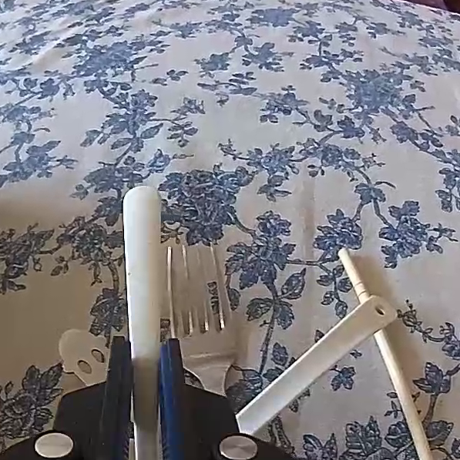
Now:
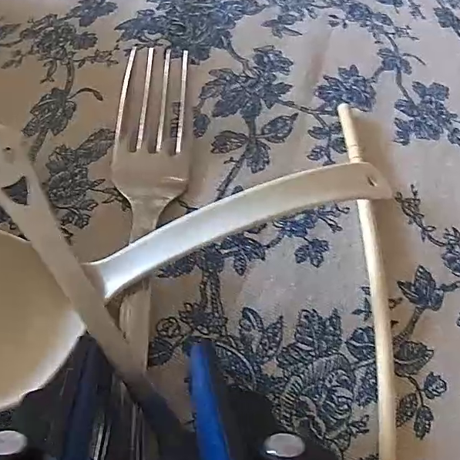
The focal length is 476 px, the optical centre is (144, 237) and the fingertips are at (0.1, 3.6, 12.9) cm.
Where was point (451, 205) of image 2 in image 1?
[441, 305]
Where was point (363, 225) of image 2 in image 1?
[381, 348]
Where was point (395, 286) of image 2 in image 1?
[412, 384]
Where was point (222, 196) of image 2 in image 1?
[267, 357]
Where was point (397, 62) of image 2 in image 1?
[372, 194]
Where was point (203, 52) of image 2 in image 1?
[217, 232]
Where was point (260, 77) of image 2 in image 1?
[268, 243]
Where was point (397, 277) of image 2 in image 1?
[412, 377]
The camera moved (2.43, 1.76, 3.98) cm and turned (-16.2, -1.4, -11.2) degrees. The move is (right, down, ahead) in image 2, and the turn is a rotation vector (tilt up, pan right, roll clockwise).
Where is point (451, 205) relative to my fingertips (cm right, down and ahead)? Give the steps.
Same point in image 1: (441, 305)
Lens distortion: too large to triangulate
Estimated depth ≈ 15.6 cm
Right of the camera ≈ 11.9 cm
Down from the camera ≈ -1.2 cm
Offset = (right, down, depth) − fingertips = (11.9, -1.2, 15.6) − (0.1, 3.6, 12.9) = (11.8, -4.8, 2.7) cm
Between the fingers? no
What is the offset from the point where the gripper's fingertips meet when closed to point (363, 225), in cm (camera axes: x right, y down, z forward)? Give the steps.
Same point in image 1: (381, 348)
Lens distortion: too large to triangulate
Estimated depth ≈ 15.1 cm
Right of the camera ≈ 7.5 cm
Down from the camera ≈ -0.4 cm
Offset = (right, down, depth) − fingertips = (7.5, -0.4, 15.1) − (0.1, 3.6, 12.9) = (7.4, -4.0, 2.2) cm
Between the fingers? no
